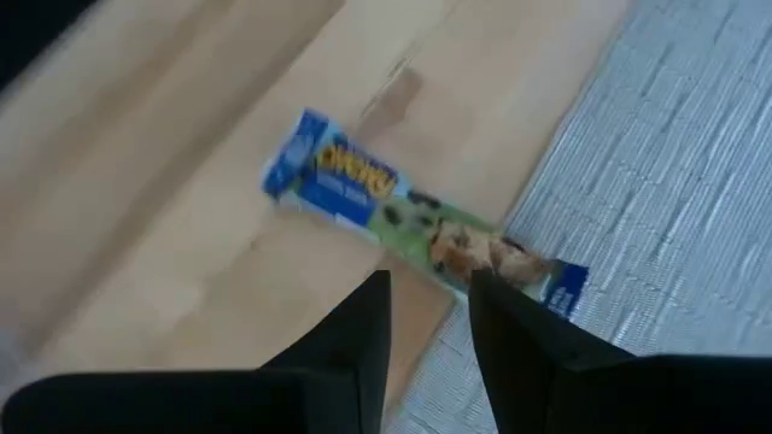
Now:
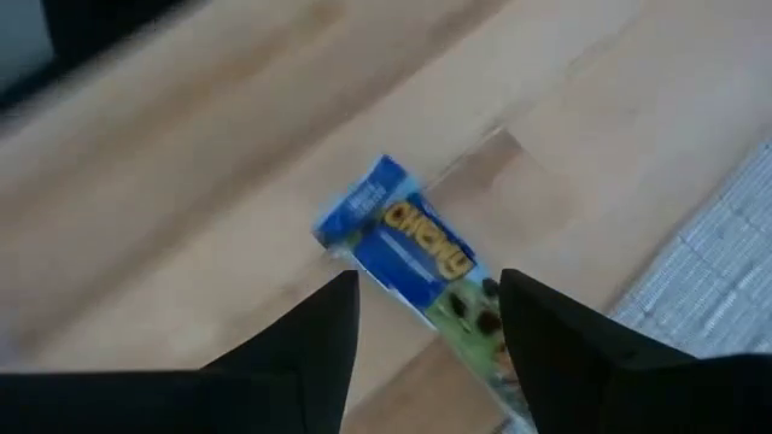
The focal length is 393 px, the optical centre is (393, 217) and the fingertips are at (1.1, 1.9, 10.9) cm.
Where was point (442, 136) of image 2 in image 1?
[355, 83]
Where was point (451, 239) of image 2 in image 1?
[375, 165]
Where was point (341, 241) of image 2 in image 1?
[287, 189]
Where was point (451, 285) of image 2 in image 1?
[382, 201]
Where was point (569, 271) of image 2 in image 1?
[478, 173]
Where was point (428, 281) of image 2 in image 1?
[364, 203]
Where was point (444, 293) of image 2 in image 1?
[378, 208]
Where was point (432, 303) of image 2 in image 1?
[370, 218]
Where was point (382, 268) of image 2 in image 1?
[326, 201]
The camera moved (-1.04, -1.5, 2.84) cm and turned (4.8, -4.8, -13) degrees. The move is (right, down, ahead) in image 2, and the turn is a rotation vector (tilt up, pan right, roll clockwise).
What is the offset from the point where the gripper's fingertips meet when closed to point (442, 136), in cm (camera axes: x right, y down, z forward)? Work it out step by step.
Match in image 1: (355, 83)
Lens distortion: small
Without the rotation = (355, 83) rotated by (-4.8, 4.8, 13) degrees = (415, 117)
Disparity in x = 415 - 442 = -27 px
Pixels from centre = 415 - 393 = 22 px
Depth = (focal length * move right - pixels from centre * move ahead) / disparity = (393 * (-1.04) - 22 * 2.84) / (-27) = (-408.72 - 62.48) / (-27) = -471.2 / (-27) = 17.5 cm
Right of the camera = (x - centre x) * depth / focal length = (442 - 393) * 17.5 / 393 = 2.2 cm
Down from the camera = (y - centre y) * depth / focal length = (136 - 217) * 17.5 / 393 = -3.6 cm
From the fingertips = (right, down, depth) - fingertips = (2.2, -3.6, 17.5) - (1.1, 1.9, 10.9) = (1.1, -5.5, 6.6) cm
If I closed now, would that point be between the fingertips? no
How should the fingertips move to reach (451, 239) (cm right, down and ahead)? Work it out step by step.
Match in image 1: (375, 165)
Lens distortion: small
Without the rotation = (375, 165) rotated by (-4.8, 4.8, 13) degrees = (416, 199)
Disparity in y = 199 - 239 = -40 px
Pixels from centre = 199 - 217 = -18 px
Depth = (focal length * move down - pixels from centre * move ahead) / disparity = (393 * (-1.5) - (-18) * 2.84) / (-40) = (-589.5 - (-51.12)) / (-40) = -538.38 / (-40) = 13.5 cm
Right of the camera = (x - centre x) * depth / focal length = (451 - 393) * 13.5 / 393 = 2.0 cm
Down from the camera = (y - centre y) * depth / focal length = (239 - 217) * 13.5 / 393 = 0.8 cm
From the fingertips = (right, down, depth) - fingertips = (2.0, 0.8, 13.5) - (1.1, 1.9, 10.9) = (0.9, -1.1, 2.6) cm
If I closed now, would that point be between the fingertips? no
